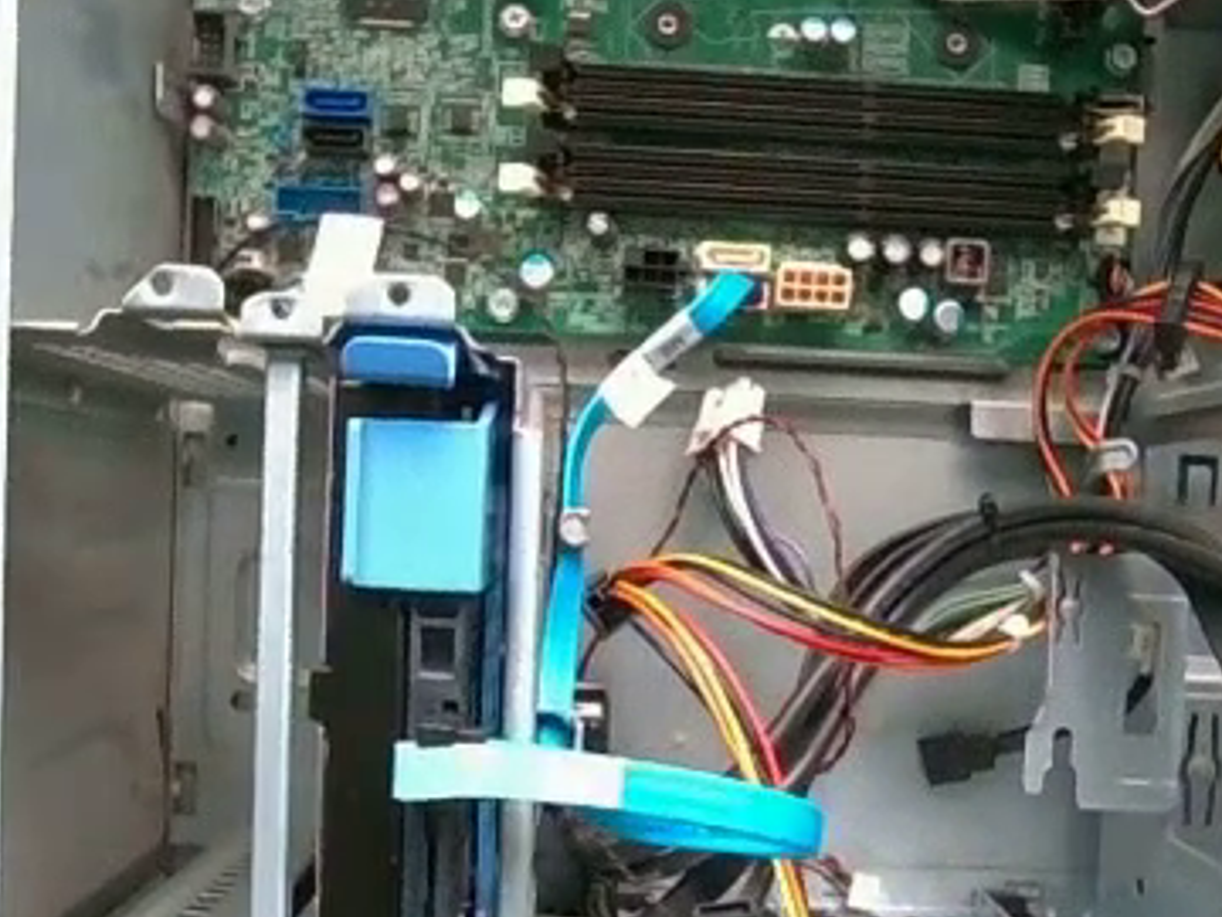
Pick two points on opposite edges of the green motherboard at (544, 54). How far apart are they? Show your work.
Real size: about 24.2 cm
Edge pixels: (191, 54), (1142, 54)
Apparent size = 1142 - 191 = 951 px
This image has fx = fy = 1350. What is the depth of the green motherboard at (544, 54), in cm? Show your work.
Depth = focal length * real size / apparent size = 1350 * 24.2 / 951 = 34.4 cm
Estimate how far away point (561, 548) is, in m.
0.29
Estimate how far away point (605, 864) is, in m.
0.30
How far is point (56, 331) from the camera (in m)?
0.21
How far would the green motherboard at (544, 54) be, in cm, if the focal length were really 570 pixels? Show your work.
Depth = focal length * real size / apparent size = 570 * 24.2 / 951 = 14.5 cm
